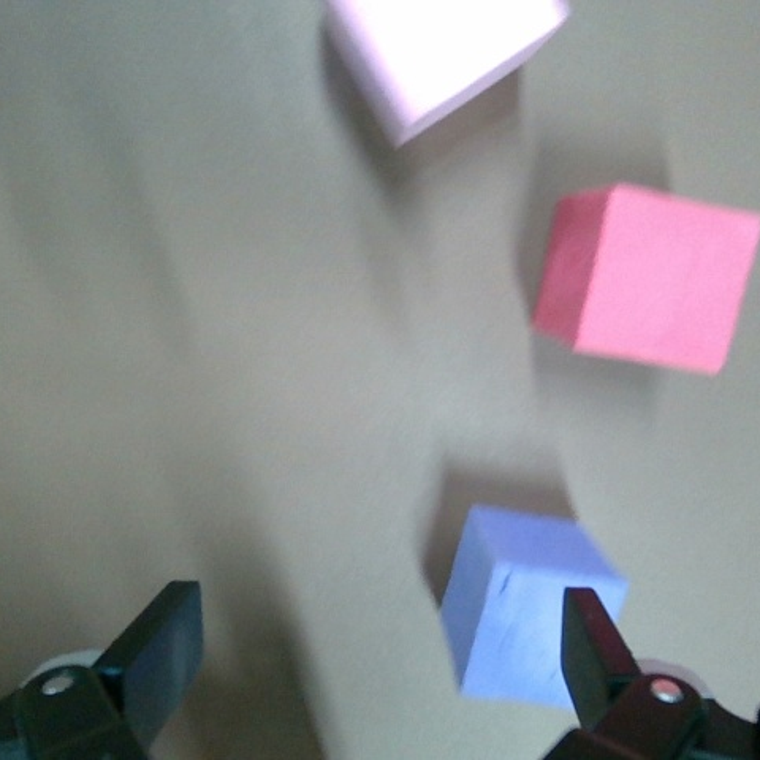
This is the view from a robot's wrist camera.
| fingertips nearer the purple-blue block near (516, 561) or the pink block near (646, 273) | The purple-blue block. |
